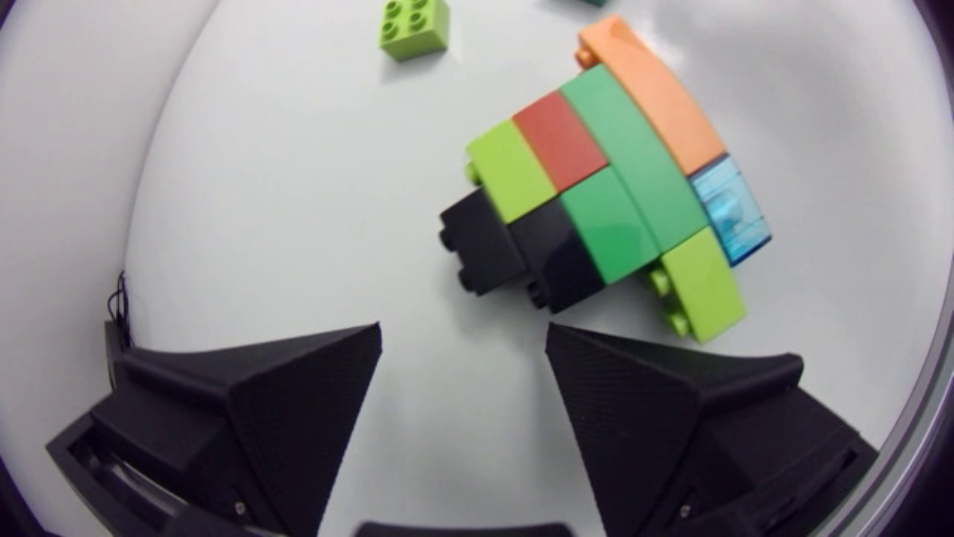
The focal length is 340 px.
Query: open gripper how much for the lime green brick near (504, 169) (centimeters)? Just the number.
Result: 1.9
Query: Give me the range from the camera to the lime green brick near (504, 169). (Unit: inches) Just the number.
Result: 4.2
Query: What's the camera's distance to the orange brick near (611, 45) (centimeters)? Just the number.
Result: 9.4
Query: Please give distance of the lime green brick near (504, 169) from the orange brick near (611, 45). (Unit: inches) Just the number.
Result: 2.3
